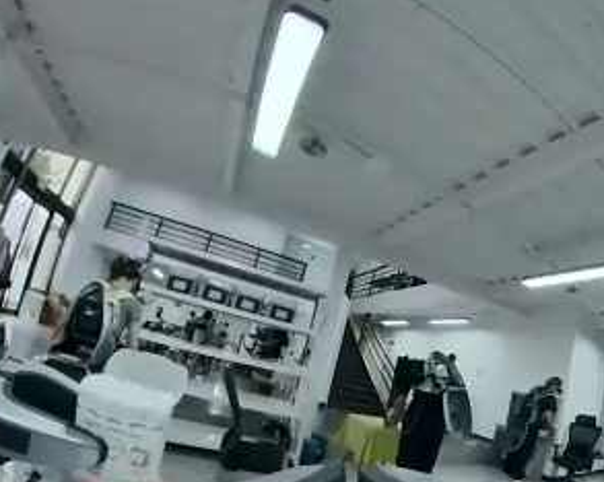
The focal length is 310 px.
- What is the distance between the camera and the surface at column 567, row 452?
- 3.02 meters
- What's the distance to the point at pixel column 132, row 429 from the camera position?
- 0.19 meters
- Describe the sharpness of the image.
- slightly blurry and grainy
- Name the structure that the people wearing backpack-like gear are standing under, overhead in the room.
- a white ceiling with lights
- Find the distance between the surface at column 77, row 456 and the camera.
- 0.16 meters
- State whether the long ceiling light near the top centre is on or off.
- The long ceiling light is on.
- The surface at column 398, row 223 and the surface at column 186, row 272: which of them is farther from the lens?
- the surface at column 398, row 223
